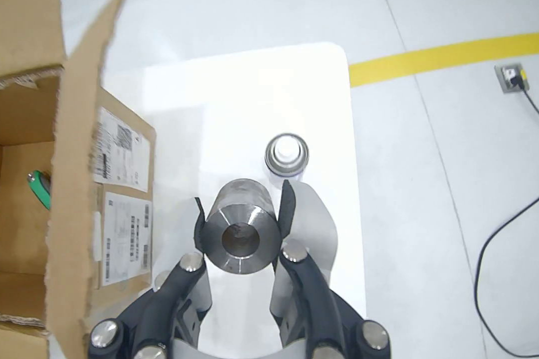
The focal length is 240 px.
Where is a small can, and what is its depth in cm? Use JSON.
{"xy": [287, 155], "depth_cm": 23.5}
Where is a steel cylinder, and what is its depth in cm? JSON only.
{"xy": [240, 238], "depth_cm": 11.3}
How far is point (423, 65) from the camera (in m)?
0.877
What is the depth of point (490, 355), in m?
0.695
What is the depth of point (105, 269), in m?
0.256
